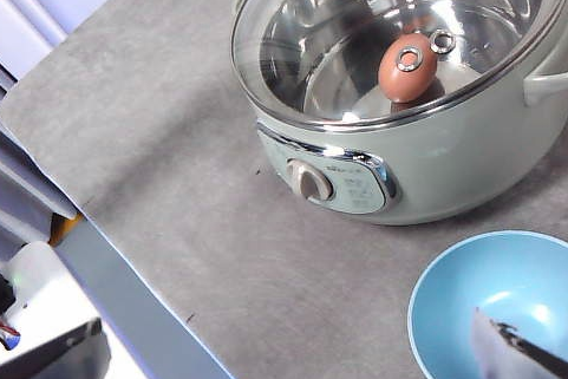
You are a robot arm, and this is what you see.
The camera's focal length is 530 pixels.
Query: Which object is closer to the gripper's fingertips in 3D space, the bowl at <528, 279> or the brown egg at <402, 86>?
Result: The bowl
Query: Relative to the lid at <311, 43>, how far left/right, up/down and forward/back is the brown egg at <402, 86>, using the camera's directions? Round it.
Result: Right: 7 centimeters, then down: 5 centimeters, then back: 6 centimeters
